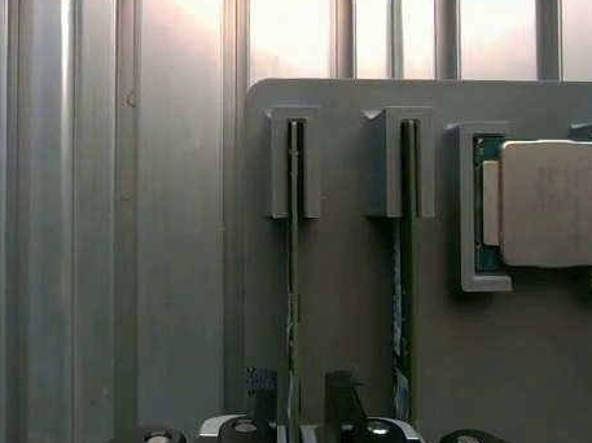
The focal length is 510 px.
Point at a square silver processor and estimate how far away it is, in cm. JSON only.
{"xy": [555, 197], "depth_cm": 17.1}
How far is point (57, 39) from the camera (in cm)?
18.8
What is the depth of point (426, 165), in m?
0.161
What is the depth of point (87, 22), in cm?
18.8
